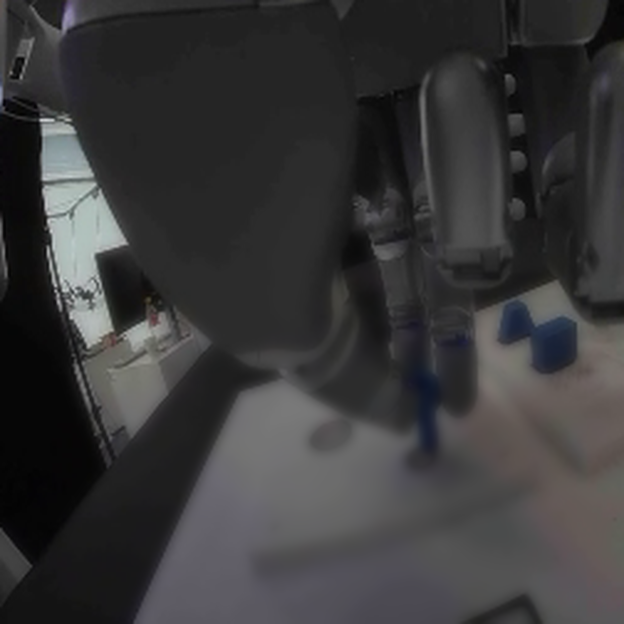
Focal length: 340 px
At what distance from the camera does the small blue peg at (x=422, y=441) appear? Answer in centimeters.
12.7 centimetres.
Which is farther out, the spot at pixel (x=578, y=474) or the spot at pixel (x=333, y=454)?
The spot at pixel (x=333, y=454).
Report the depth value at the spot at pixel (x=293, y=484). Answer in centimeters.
14.4 centimetres.
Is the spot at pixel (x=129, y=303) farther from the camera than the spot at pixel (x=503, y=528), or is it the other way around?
The spot at pixel (x=129, y=303).
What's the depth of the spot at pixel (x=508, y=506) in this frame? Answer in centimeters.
9.6 centimetres.
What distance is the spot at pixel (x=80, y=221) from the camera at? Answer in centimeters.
326.7 centimetres.
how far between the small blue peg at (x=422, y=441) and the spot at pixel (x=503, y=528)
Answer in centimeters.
4.4 centimetres.
